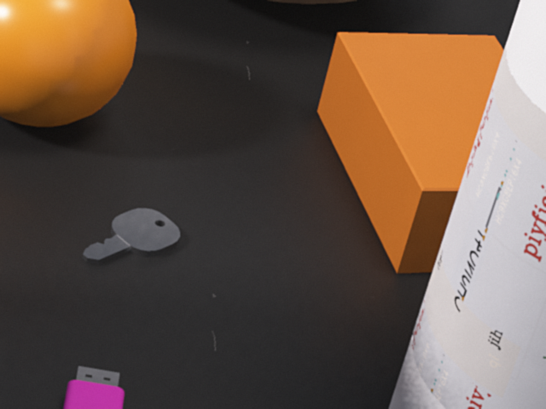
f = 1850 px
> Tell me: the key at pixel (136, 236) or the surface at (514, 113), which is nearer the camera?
the surface at (514, 113)
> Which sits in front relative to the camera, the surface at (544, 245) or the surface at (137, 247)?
the surface at (544, 245)
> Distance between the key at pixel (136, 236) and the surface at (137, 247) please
0.7 cm
